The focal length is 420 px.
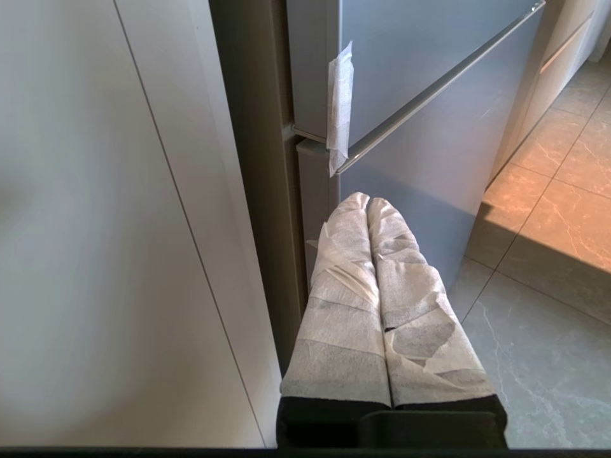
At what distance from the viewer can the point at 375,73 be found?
13.55 inches

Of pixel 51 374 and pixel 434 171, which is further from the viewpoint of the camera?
pixel 434 171

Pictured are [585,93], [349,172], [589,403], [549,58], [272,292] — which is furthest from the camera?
[585,93]

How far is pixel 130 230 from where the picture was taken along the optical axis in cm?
31.9

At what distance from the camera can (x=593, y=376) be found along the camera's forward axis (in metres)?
1.014

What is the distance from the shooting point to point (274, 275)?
0.527 metres

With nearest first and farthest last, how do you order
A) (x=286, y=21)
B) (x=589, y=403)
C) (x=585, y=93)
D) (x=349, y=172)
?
(x=286, y=21) < (x=349, y=172) < (x=589, y=403) < (x=585, y=93)

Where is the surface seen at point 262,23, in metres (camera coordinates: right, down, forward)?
(-0.031, -0.149, 0.305)

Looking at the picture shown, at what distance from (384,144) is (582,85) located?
219.0cm

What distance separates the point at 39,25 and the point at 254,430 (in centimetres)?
66.4

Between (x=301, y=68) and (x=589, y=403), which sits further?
(x=589, y=403)

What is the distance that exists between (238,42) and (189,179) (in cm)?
11.2

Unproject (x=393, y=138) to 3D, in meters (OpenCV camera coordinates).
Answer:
(0.088, -0.091, 0.419)

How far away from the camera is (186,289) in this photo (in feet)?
1.309

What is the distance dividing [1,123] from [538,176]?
67.61 inches

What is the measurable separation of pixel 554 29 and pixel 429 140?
0.985m

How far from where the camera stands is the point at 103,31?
24.1cm

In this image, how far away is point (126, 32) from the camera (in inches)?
9.88

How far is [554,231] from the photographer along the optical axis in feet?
4.494

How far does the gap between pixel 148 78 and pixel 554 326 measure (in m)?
1.211

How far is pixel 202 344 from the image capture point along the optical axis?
1.520 ft

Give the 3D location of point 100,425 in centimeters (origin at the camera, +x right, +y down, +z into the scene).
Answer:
(-19.2, 18.5, 40.0)

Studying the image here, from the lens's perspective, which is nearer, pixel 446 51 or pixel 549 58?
pixel 446 51
